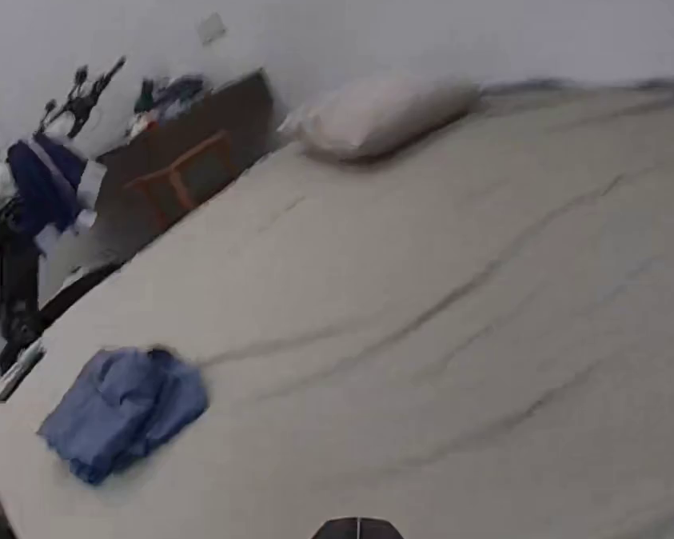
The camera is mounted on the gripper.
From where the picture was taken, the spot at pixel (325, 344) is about 55.4 cm away.
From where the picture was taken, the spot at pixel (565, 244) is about 55.3 cm away.
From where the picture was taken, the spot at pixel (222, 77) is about 188.5 cm away.
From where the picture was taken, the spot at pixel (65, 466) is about 52.8 cm away.
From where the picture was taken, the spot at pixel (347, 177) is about 102.2 cm away.
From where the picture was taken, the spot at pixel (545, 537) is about 27.0 cm away.
